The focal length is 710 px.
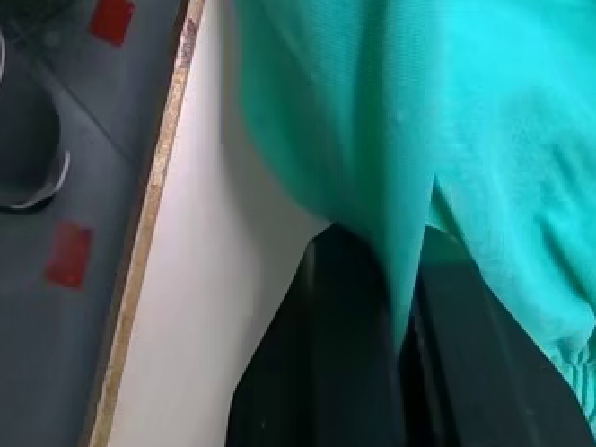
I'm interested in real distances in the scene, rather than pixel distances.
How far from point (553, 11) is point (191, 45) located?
0.055m

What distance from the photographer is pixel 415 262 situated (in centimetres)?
7.3

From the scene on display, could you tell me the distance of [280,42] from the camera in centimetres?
9.4

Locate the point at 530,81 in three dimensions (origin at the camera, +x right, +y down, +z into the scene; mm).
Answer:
(34, -21, 102)

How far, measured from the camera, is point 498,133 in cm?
9.9

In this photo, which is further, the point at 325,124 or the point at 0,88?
the point at 0,88

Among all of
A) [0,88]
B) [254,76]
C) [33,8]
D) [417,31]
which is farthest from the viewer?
[33,8]

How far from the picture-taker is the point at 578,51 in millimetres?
105

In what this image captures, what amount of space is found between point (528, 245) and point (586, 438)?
43mm

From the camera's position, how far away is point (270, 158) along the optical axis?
0.365 feet

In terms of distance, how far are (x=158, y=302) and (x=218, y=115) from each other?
0.030 m

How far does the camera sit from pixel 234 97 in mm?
109

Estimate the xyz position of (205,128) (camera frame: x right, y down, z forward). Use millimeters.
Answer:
(-14, -15, 112)

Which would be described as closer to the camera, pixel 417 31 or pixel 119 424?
pixel 417 31

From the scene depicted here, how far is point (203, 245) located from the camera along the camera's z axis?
0.112 metres

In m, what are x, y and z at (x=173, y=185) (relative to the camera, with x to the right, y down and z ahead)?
(-0.019, -0.006, 0.111)

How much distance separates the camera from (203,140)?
0.366 ft

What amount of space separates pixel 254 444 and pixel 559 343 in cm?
6.1

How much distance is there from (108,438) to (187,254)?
0.099 feet

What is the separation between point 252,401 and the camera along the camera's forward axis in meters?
0.067

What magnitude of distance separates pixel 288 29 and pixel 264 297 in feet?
0.149

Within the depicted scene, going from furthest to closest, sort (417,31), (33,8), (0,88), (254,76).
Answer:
(33,8), (0,88), (254,76), (417,31)

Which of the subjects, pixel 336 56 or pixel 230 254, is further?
pixel 230 254
